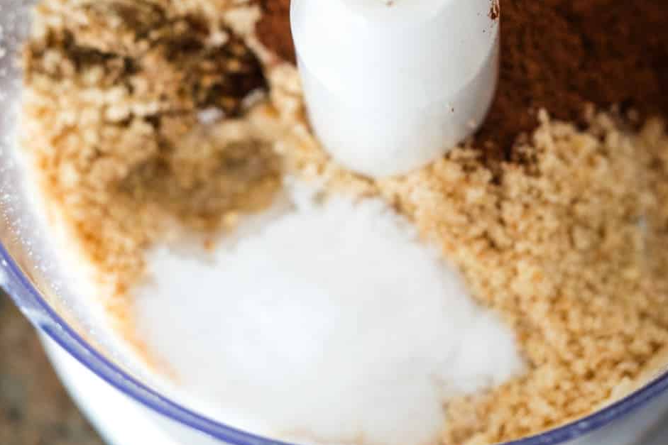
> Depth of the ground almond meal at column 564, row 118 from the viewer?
It's about 422 millimeters away.
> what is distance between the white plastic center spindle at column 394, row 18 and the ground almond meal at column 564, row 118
About 59 millimeters apart.
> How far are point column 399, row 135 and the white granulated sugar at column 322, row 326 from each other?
I'd say 46 millimeters.
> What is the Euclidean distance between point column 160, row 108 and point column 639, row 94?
I'd say 102 millimeters.
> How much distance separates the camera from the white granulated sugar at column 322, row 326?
I'd estimate 428 millimeters.
